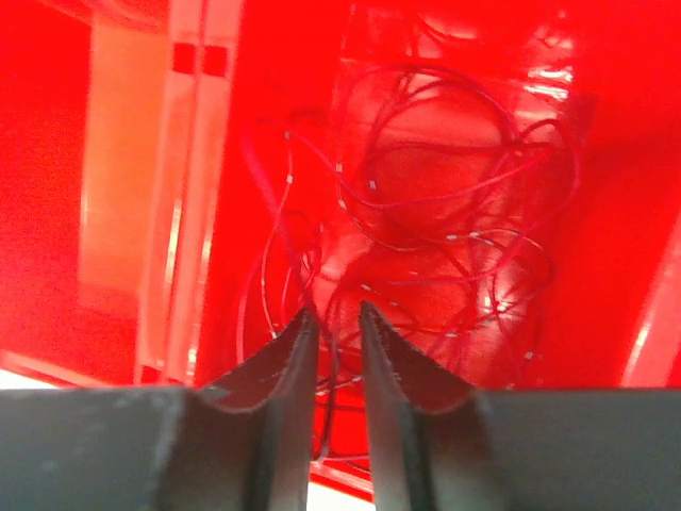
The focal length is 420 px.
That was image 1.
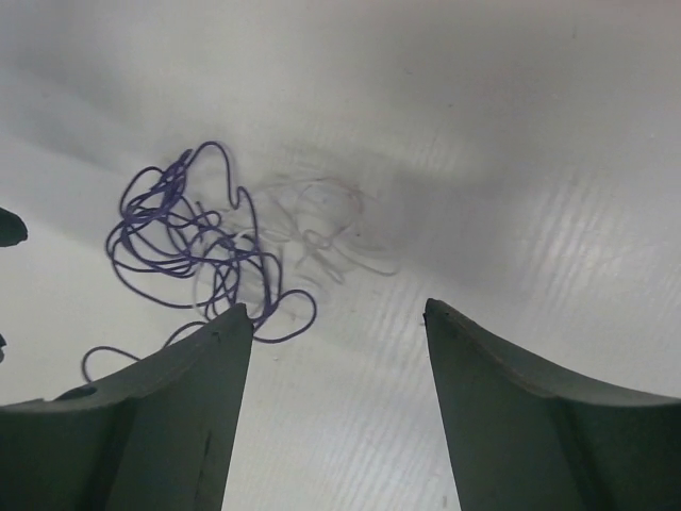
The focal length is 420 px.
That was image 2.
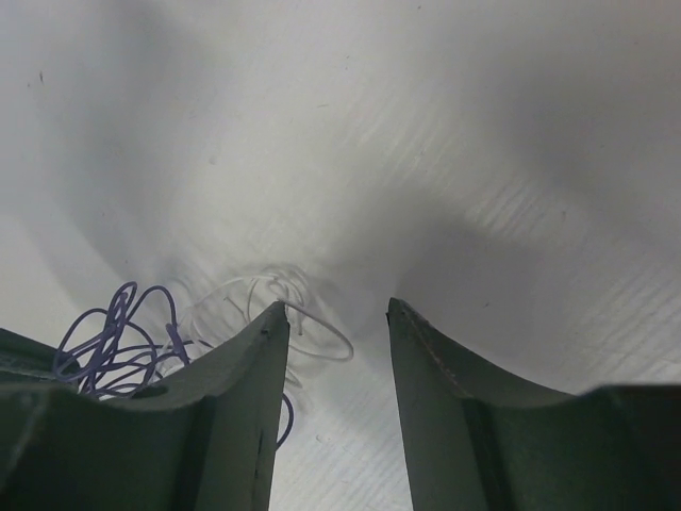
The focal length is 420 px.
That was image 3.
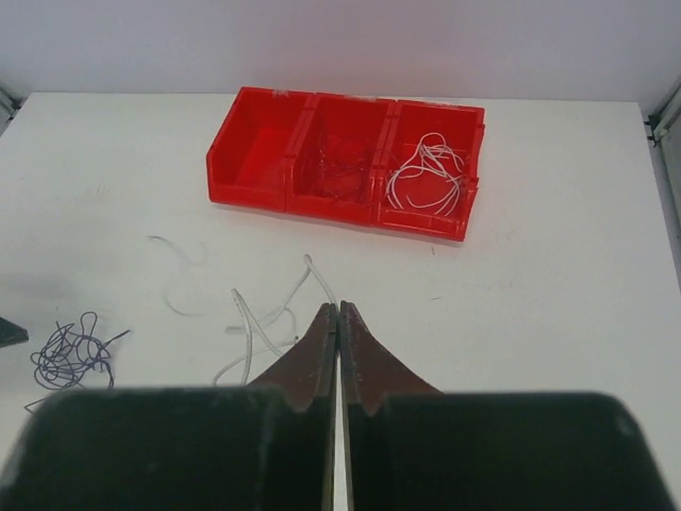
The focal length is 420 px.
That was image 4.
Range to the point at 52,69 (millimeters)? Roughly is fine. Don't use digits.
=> Seven hundred fifty-four millimetres.
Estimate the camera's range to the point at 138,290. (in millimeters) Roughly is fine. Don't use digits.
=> Five hundred seventy-eight millimetres.
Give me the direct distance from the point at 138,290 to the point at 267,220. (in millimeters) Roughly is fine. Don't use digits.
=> Two hundred four millimetres.
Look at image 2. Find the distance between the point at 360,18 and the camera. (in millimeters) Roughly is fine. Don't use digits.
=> One hundred eighty-one millimetres.
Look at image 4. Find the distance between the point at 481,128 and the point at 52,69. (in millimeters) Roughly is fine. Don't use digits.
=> Seven hundred sixty-five millimetres.
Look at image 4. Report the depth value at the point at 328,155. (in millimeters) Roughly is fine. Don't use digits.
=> Six hundred thirty-three millimetres.
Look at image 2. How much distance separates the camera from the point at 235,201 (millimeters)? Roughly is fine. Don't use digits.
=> Two hundred twenty-one millimetres.
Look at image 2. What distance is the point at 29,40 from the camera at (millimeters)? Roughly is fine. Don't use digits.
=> Two hundred thirty-nine millimetres.
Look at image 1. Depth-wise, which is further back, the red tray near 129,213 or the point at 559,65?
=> The red tray near 129,213.
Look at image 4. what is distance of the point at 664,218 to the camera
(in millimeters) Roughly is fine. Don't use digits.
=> Five hundred thirty-four millimetres.
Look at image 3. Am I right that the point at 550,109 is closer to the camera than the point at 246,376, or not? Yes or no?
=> No.
